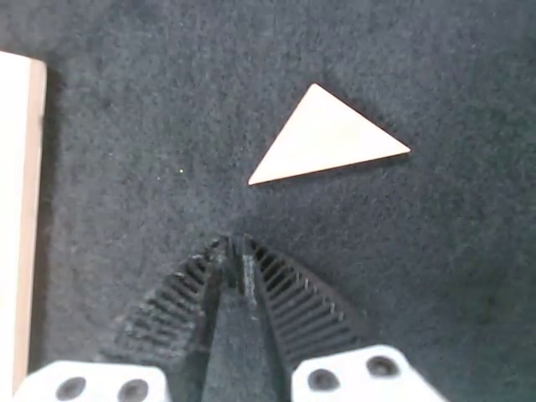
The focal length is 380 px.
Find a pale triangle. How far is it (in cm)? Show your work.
Position in the image: (326, 140)
Edge pixels: (312, 85), (329, 168)
Span in the image = √((329 − 312)² + (168 − 85)²) = 85 px
Real span ≈ 2.6 cm
Distance = focal length × real span ÷ span in the image = 380 × 2.6 ÷ 85 = 11.6 cm
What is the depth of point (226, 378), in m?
0.135
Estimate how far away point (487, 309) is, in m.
0.130
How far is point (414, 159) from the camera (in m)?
0.120
